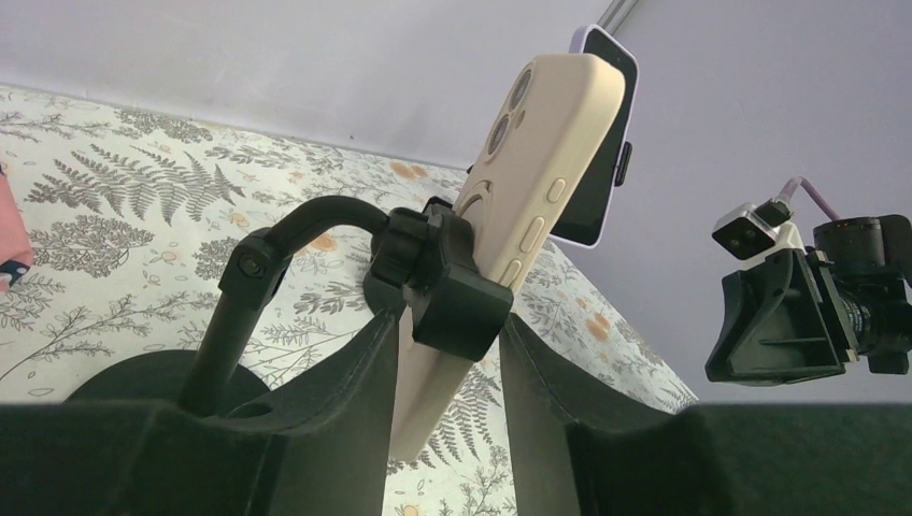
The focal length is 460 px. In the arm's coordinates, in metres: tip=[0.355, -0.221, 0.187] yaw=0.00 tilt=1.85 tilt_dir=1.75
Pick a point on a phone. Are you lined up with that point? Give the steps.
Phone: pixel (565, 97)
Spot straight below the gripper: (451, 320)
Gap right in the image ≈ -0.008 m, after correcting for the viewing angle (in raw pixels, the point is right of the landing spot)
Gap up in the image ≈ 0.018 m
Image right, in the arm's axes = (cos(yaw), sin(yaw)) = (cos(0.00), sin(0.00)) = (1.000, 0.000)
Image up, in the arm's axes = (-sin(yaw), cos(yaw)) = (0.000, 1.000)
Move = gap right · image right + gap up · image up = -0.008 · (1.000, 0.000) + 0.018 · (0.000, 1.000) = (-0.008, 0.018) m
Goal = tip + move = (0.355, -0.221) + (-0.008, 0.018) = (0.347, -0.203) m
Length of the move = √((-0.008)² + 0.018²) = 0.01970 m
Lined up (within 0.02 m)? 0.01970 < 0.02, so yes
